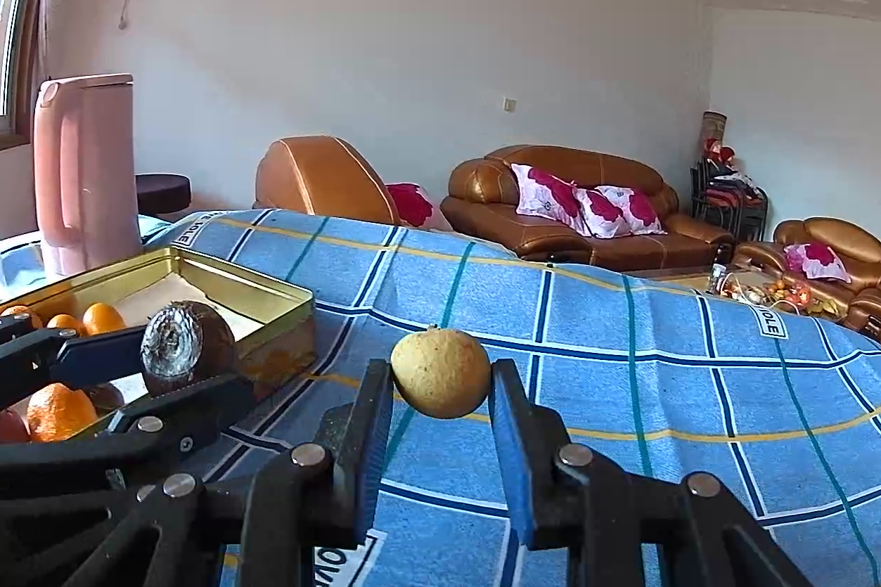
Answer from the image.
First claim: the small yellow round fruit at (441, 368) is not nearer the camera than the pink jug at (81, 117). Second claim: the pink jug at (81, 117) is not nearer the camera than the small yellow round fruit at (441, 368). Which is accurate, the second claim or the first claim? the second claim
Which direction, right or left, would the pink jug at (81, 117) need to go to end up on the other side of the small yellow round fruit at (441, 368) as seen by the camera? right
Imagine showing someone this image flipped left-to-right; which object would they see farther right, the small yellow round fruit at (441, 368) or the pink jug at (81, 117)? the pink jug
